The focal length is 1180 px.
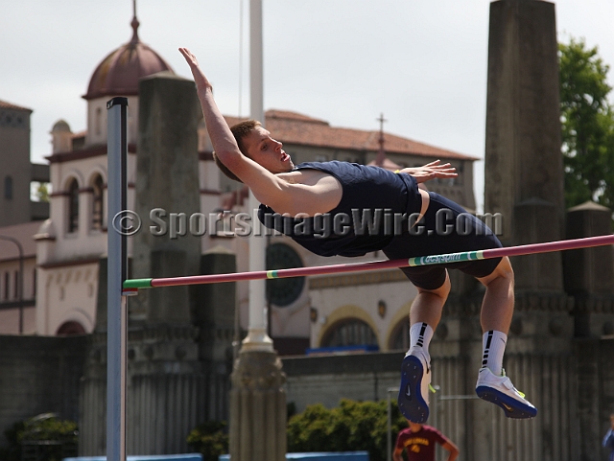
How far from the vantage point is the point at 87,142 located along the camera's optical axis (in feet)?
171

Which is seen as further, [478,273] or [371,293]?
[371,293]

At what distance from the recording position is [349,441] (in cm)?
2142

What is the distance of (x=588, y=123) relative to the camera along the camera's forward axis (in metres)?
39.7

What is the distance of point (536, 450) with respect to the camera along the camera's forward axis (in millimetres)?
17625

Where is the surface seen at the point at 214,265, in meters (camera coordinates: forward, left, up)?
(23.11, 1.81, -0.68)

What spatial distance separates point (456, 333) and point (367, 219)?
12725 millimetres

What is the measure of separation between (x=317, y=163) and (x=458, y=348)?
12.7 metres

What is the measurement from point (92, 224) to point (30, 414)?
25.6 m

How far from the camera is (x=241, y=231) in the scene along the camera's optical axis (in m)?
23.5

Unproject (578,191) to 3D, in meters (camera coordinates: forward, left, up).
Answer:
(37.84, -8.73, 1.26)

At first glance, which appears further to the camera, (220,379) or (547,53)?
(220,379)

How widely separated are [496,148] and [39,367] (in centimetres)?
1313

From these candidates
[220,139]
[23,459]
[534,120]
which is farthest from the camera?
[23,459]

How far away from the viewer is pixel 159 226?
2289 centimetres

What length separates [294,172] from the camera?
630cm

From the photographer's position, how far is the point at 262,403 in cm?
1891

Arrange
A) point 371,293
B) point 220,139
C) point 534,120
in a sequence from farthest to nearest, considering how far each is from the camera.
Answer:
1. point 371,293
2. point 534,120
3. point 220,139

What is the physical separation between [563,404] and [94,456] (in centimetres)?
1096

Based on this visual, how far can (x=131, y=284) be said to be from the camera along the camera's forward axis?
24.3 ft

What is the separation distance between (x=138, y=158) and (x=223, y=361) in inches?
174

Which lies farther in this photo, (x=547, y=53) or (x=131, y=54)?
(x=131, y=54)

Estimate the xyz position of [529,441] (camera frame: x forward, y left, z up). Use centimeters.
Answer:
(1773, -334, -317)
